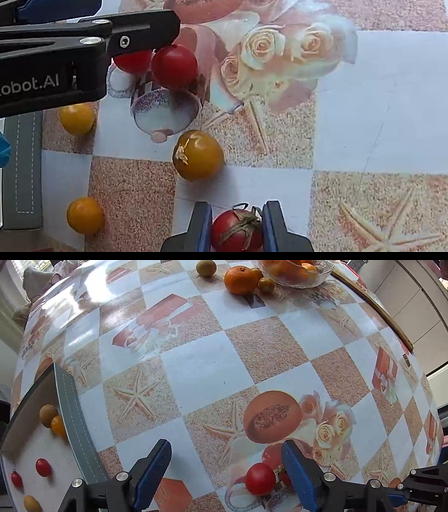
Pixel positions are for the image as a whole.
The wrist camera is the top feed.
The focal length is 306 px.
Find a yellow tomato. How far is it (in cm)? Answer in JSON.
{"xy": [198, 155], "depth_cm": 12.9}
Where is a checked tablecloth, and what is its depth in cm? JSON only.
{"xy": [382, 104], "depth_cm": 11.8}
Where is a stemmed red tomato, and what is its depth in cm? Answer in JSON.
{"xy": [238, 235], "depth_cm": 10.6}
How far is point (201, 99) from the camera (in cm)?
15.2
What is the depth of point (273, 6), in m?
0.146
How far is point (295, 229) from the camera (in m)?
0.124
